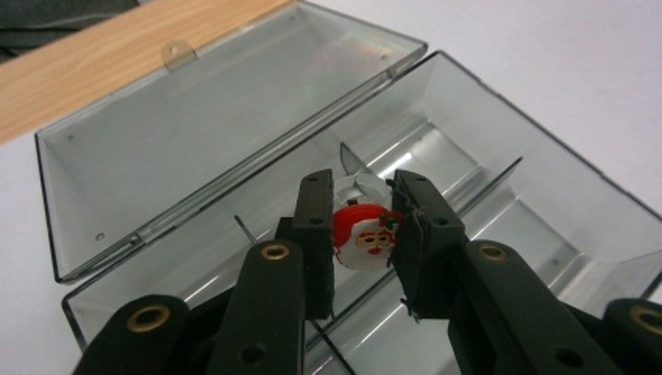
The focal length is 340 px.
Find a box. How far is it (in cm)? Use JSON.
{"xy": [178, 161], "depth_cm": 18.4}
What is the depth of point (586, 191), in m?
0.137
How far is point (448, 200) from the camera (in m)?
0.168
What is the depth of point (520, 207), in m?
0.169
